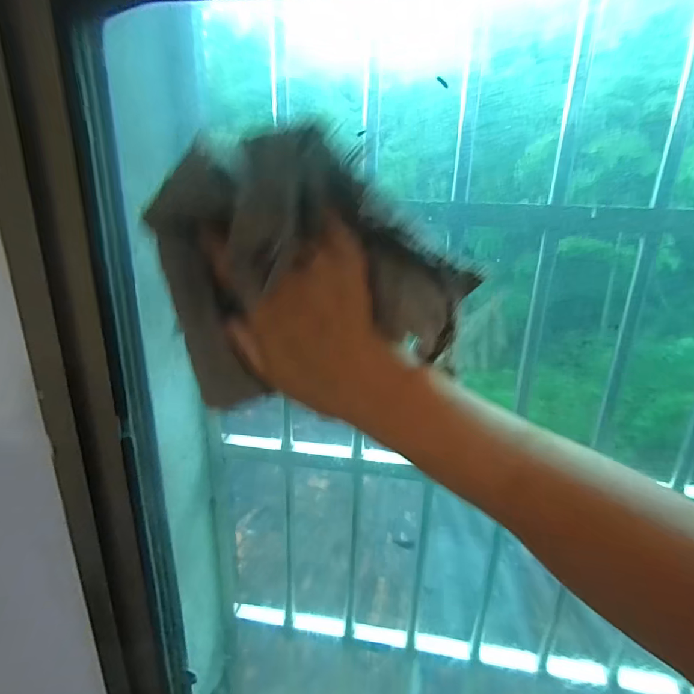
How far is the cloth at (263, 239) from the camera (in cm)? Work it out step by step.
Endpoints: (183, 341), (481, 275)
Actual size ≈ 17.7 cm
Apparent size = √((481 - 183)² + (341 - 275)²) = 305 px
Focal length ≈ 400 px
Depth = focal length · actual size / apparent size = 400 · 17.7 / 305 = 23.2 cm
